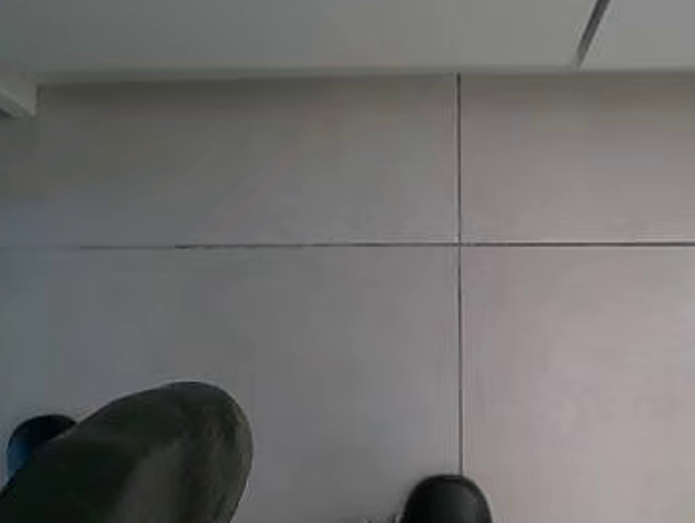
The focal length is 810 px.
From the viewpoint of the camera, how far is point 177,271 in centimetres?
63.5

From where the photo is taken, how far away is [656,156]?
591mm

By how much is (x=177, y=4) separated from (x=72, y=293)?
252 mm

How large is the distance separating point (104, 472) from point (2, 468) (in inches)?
25.30

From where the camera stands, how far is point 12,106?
0.66 meters

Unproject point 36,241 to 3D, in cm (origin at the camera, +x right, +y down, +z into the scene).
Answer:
(-23.9, -1.4, 65.3)

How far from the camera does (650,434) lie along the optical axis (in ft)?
1.88

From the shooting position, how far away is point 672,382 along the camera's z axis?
57.5cm

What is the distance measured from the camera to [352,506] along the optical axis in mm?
601

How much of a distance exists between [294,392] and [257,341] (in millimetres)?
49

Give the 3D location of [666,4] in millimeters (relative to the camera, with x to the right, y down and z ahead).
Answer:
(193, -155, 483)

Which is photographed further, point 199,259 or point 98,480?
point 199,259

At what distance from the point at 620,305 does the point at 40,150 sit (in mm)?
462

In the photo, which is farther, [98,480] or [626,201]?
[626,201]

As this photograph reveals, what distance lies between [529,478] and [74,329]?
36.7cm

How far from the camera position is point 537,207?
60.0 centimetres

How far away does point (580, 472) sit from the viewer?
0.58 metres

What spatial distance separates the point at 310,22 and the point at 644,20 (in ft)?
0.70

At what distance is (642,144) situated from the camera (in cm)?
59.3

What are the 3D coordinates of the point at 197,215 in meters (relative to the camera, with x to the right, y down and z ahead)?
(-0.114, -0.034, 0.638)
